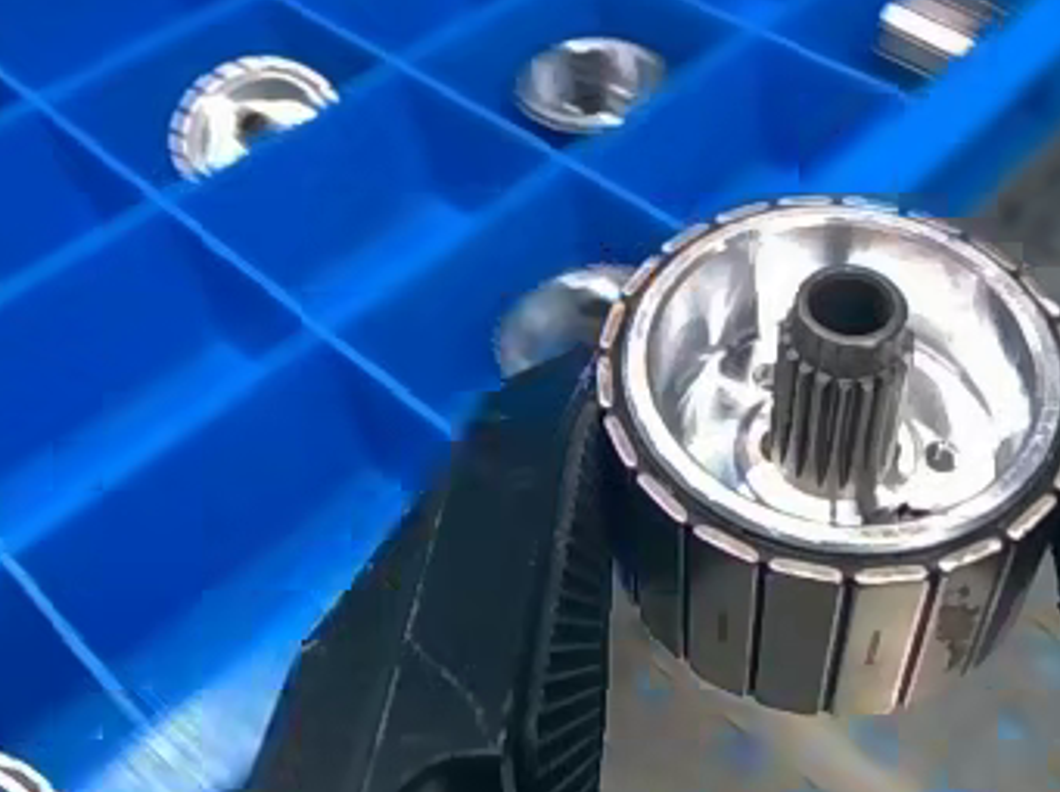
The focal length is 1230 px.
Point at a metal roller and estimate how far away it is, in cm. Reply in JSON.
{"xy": [840, 411], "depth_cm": 8.1}
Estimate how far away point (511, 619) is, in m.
0.064
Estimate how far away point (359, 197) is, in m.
0.287
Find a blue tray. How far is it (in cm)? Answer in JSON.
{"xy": [110, 411], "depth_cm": 25.7}
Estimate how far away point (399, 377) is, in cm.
24.1
